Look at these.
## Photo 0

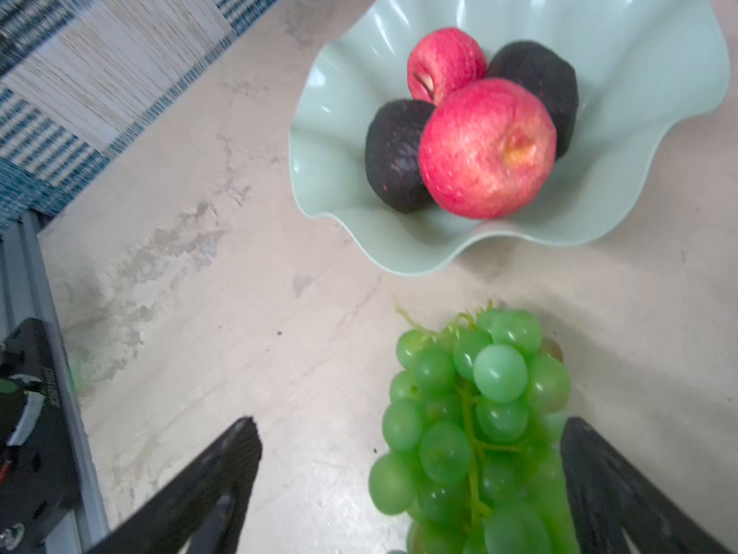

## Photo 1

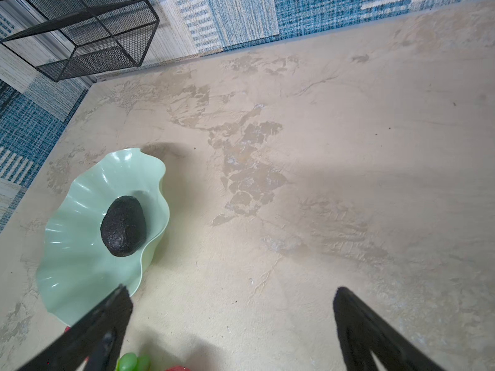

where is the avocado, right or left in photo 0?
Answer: right
